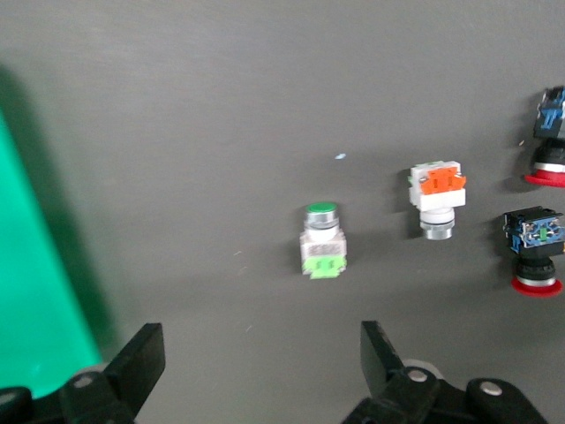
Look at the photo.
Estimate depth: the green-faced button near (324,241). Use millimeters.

It's about 297 mm away.

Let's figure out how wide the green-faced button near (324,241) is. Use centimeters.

The green-faced button near (324,241): about 3.9 cm.

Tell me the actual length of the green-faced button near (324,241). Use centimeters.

6.8 cm or so.

